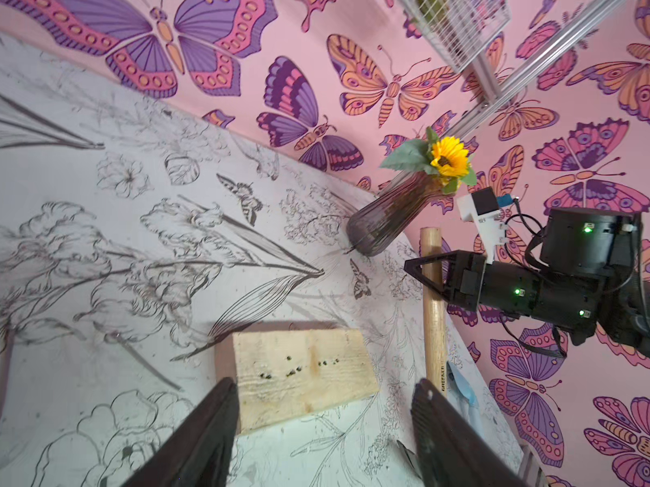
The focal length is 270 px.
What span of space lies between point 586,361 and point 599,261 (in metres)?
0.494

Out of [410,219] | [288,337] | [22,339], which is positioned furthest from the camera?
[410,219]

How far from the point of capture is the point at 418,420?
84mm

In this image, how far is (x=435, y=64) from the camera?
618 millimetres

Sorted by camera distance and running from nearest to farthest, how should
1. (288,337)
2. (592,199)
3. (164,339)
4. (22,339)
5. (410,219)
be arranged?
(22,339), (164,339), (288,337), (410,219), (592,199)

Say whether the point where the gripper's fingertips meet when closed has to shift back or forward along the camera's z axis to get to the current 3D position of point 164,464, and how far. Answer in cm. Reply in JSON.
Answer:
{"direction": "back", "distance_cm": 3.0}

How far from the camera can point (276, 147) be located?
639 mm

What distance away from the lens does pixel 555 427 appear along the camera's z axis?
2.076 ft

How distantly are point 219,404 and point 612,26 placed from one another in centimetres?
101.7

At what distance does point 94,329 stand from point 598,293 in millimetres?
487

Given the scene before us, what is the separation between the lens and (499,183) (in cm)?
74.9

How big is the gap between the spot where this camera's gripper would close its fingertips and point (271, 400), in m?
0.193

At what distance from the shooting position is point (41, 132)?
286 millimetres

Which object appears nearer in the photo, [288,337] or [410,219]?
[288,337]

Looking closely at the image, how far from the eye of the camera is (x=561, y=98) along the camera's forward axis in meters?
0.670

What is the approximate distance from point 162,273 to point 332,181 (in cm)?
50.2

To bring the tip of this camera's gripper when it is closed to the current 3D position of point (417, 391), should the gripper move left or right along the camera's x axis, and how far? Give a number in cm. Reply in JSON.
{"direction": "right", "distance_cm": 2.8}

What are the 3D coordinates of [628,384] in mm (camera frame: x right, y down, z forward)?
(618, 269, 557)

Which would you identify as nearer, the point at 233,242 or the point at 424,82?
the point at 233,242

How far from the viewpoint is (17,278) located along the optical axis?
216mm

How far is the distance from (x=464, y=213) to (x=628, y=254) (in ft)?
0.516

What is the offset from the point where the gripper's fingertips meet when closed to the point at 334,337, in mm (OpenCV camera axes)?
(11, 66, 265)

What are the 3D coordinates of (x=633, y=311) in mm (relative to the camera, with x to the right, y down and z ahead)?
(303, 62, 267)

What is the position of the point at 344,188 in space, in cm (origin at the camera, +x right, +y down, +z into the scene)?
(5.3, -14.1, 74.8)

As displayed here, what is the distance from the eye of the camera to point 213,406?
0.273ft

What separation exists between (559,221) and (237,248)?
38.6cm

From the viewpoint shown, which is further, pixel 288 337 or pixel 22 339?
pixel 288 337
